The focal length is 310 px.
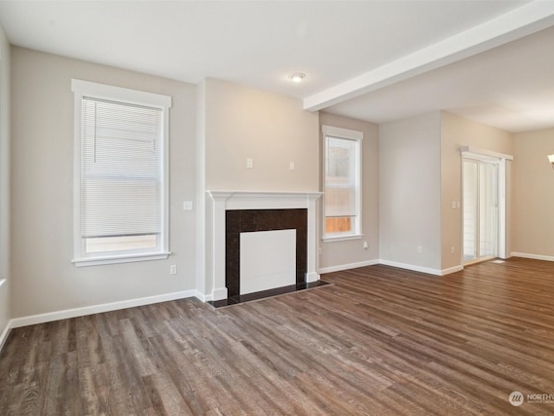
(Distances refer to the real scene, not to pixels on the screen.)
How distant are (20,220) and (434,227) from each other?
18.6 ft

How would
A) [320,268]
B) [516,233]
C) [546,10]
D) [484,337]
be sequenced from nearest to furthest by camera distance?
[546,10]
[484,337]
[320,268]
[516,233]

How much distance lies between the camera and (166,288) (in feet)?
12.8

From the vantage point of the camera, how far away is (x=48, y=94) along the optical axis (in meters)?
3.17

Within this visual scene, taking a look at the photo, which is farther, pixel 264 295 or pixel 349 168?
pixel 349 168

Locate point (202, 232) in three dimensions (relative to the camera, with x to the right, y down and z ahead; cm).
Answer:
(-94, 31, 390)

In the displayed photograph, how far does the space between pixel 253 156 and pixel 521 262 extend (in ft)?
19.9

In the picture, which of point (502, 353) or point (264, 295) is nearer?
point (502, 353)

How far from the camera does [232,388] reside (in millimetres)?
2120

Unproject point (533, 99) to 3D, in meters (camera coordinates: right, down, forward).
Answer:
(3.80, -1.60, 4.75)

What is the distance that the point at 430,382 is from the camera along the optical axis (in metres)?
2.20

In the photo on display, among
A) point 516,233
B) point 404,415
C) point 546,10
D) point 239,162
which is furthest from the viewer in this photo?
point 516,233

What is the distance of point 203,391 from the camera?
6.83 ft

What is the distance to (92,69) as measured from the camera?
3.41m

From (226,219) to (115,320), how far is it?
64.5 inches

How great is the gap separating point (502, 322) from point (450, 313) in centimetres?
47

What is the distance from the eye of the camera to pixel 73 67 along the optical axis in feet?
10.8

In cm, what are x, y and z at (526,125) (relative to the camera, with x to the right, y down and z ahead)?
(496, -165, 636)

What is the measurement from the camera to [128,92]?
3584mm

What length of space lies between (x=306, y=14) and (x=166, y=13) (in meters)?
1.14

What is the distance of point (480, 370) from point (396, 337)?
689 mm

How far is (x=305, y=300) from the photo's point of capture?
3959mm

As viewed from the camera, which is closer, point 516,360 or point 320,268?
point 516,360
